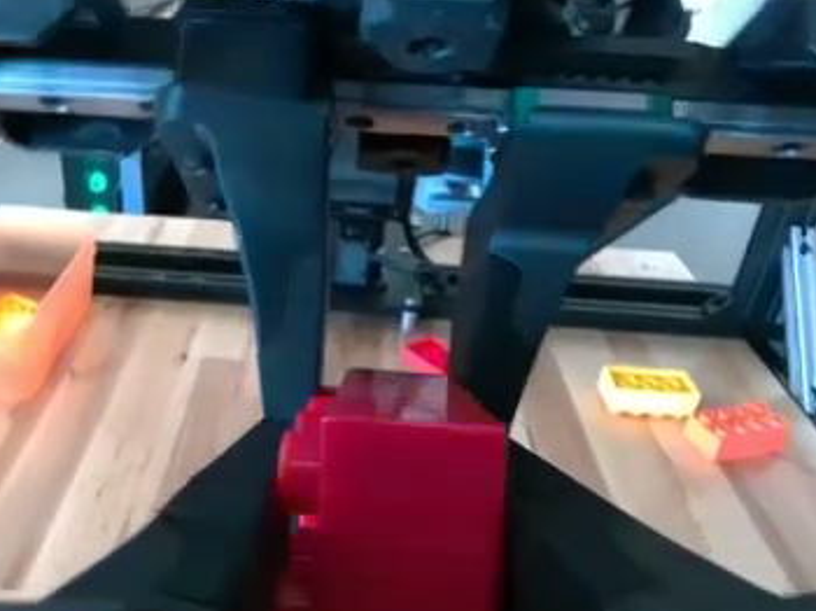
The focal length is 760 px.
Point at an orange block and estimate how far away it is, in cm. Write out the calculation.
Pixel: (735, 434)
Edges: (692, 440), (786, 425)
Span in the image = √((786 - 692)² + (440 - 425)²) = 95 px
Actual span ≈ 6.6 cm
Distance from the camera = focal length · actual span / span in the image = 760 · 6.6 / 95 = 52.8 cm
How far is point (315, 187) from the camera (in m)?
0.149
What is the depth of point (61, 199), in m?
3.088
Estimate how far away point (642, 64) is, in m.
0.139
